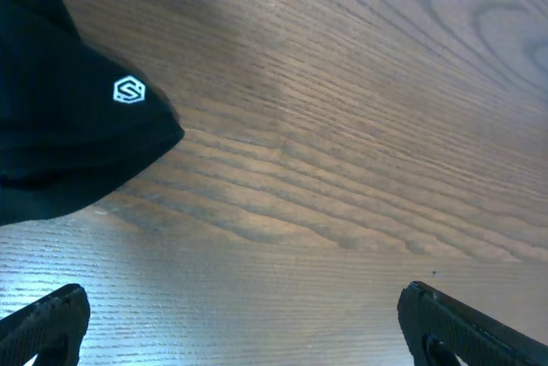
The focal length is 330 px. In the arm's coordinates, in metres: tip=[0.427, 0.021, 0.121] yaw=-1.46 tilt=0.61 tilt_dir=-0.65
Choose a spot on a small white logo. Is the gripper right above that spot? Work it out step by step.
Small white logo: at (128, 86)
Spot straight below the gripper: (156, 230)
Offset right in the image ≈ -0.019 m
Offset up in the image ≈ 0.086 m
Image right, in the arm's axes = (cos(yaw), sin(yaw)) = (cos(-1.46), sin(-1.46)) = (0.111, -0.994)
Image up, in the arm's axes = (-sin(yaw), cos(yaw)) = (0.994, 0.111)
Move = offset right × image right + offset up × image up = -0.019 × (0.111, -0.994) + 0.086 × (0.994, 0.111) = (0.083, 0.028) m
Target = tip + move = (0.427, 0.021) + (0.083, 0.028) = (0.510, 0.049) m
Length of the move = √(0.083² + 0.028²) = 0.088 m
Lined up (within 0.02 m)? 0.088 ≥ 0.02, so no
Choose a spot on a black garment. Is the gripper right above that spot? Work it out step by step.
Black garment: at (61, 142)
Spot straight below the gripper: (156, 230)
Offset right in the image ≈ -0.053 m
Offset up in the image ≈ 0.052 m
Image right, in the arm's axes = (cos(yaw), sin(yaw)) = (cos(-1.46), sin(-1.46)) = (0.111, -0.994)
Image up, in the arm's axes = (-sin(yaw), cos(yaw)) = (0.994, 0.111)
Move = offset right × image right + offset up × image up = -0.053 × (0.111, -0.994) + 0.052 × (0.994, 0.111) = (0.046, 0.058) m
Target = tip + move = (0.427, 0.021) + (0.046, 0.058) = (0.473, 0.079) m
Length of the move = √(0.046² + 0.058²) = 0.074 m
Lined up (within 0.02 m)? 0.074 ≥ 0.02, so no
